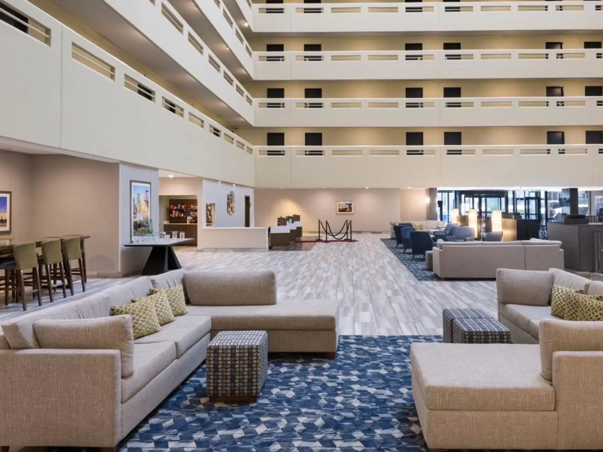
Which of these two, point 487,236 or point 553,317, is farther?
point 487,236

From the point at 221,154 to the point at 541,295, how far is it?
1342cm

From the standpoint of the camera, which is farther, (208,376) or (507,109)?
(507,109)

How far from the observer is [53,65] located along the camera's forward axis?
7.90 m

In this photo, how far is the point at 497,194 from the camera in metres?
24.2

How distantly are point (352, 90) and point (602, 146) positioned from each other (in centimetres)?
1105

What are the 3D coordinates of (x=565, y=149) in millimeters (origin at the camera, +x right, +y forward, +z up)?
(11354, 20231, 3294)

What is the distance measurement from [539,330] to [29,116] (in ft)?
24.1

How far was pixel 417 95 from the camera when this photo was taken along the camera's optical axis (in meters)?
22.0

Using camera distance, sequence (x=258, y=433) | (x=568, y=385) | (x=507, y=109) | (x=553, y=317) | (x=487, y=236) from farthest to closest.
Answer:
(x=507, y=109) → (x=487, y=236) → (x=553, y=317) → (x=258, y=433) → (x=568, y=385)

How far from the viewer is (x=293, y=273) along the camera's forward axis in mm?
11054

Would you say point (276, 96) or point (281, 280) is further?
point (276, 96)

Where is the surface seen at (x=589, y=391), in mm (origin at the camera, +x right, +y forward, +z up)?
(1623, 2697, -929)

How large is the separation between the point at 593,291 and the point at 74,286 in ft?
28.5

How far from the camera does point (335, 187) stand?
70.6ft

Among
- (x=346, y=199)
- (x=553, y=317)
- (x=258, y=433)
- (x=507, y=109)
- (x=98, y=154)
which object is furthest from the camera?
(x=346, y=199)

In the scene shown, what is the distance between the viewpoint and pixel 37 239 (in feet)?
35.0

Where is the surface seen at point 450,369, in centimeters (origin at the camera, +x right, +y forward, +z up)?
(93, 303, -89)

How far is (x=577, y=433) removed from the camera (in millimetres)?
2732

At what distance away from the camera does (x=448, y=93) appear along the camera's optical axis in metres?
21.8

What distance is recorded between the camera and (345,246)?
58.8 feet

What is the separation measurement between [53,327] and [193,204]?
1668 centimetres

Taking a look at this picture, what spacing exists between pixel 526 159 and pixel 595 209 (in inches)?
179
